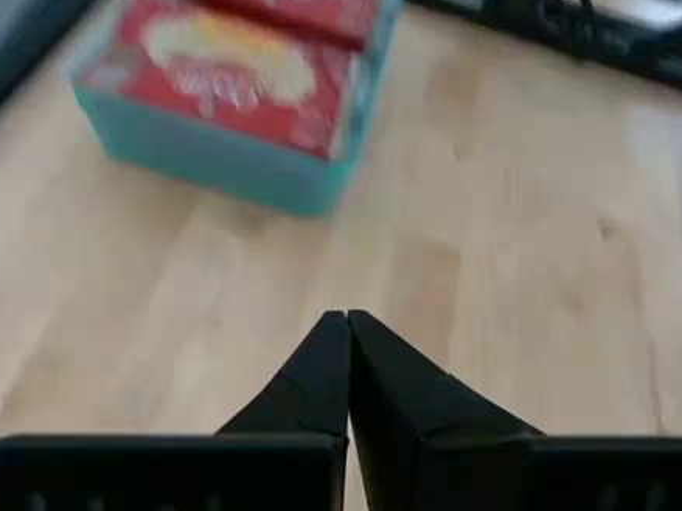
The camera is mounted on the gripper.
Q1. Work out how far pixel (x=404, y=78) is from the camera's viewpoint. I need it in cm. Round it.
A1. 45

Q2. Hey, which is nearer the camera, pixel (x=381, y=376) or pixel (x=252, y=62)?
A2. pixel (x=381, y=376)

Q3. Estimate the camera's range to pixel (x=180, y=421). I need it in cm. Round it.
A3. 27

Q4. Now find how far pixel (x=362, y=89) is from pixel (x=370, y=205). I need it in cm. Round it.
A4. 8

